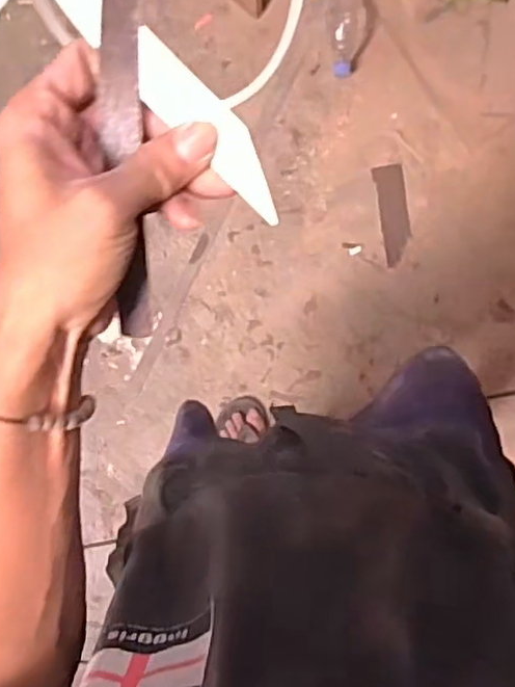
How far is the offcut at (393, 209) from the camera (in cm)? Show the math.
Opposite edges: (383, 165), (398, 263)
Physical size ≈ 20.1 cm
Size in pixels = √((398 − 383)² + (263 − 165)²) = 99 px
Focal length ≈ 690 px
Distance = focal length × physical size ÷ size in pixels = 690 × 20.1 ÷ 99 = 140.1 cm
